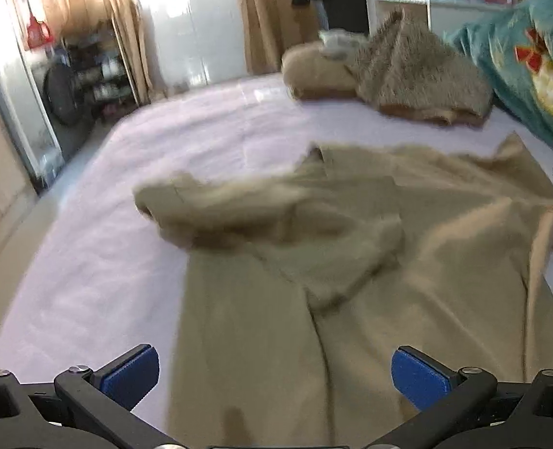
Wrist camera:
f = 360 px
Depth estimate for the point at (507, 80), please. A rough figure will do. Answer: Roughly 50cm.
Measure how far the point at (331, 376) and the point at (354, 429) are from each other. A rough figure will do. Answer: Roughly 4cm.
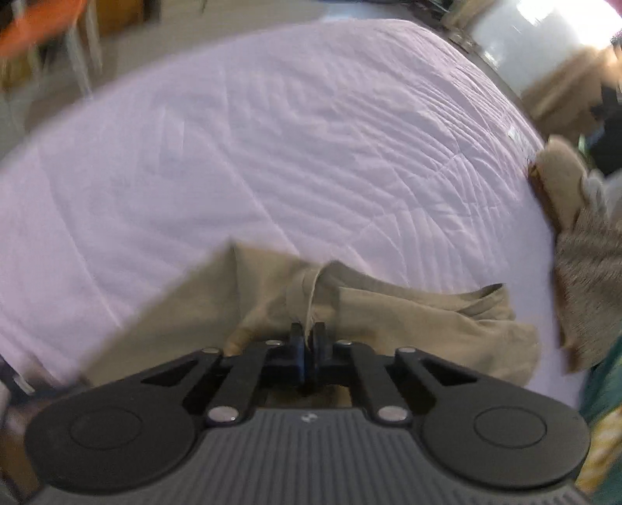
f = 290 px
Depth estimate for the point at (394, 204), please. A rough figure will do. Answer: Roughly 27cm.
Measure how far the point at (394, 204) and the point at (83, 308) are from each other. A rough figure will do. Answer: Roughly 28cm.
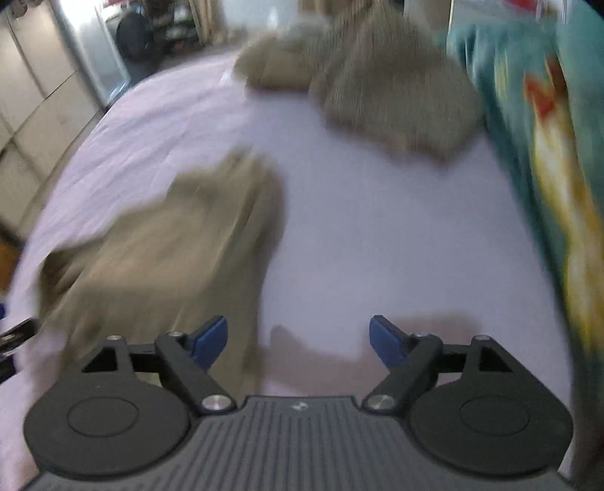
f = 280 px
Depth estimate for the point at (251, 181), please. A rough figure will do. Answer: Roughly 25cm.
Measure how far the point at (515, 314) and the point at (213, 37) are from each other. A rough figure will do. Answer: Roughly 309cm.
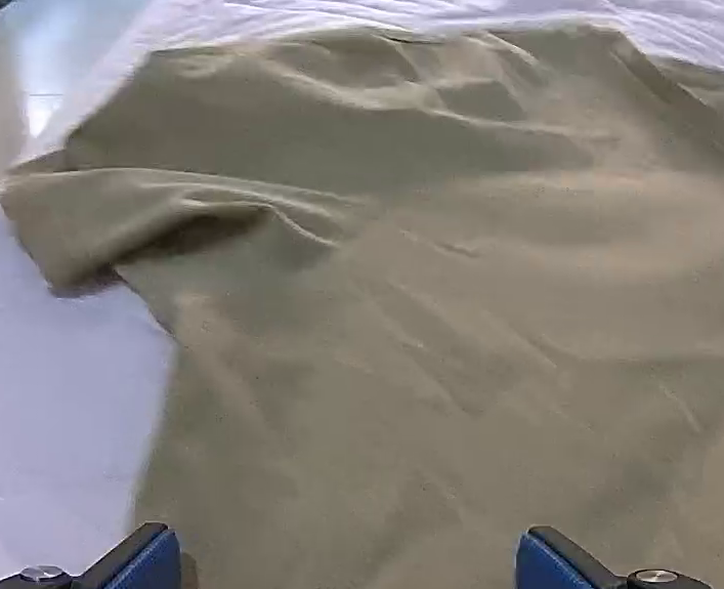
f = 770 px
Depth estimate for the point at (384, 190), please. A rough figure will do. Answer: Roughly 28cm.
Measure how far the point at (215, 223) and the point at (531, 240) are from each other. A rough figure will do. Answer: Roughly 11cm.
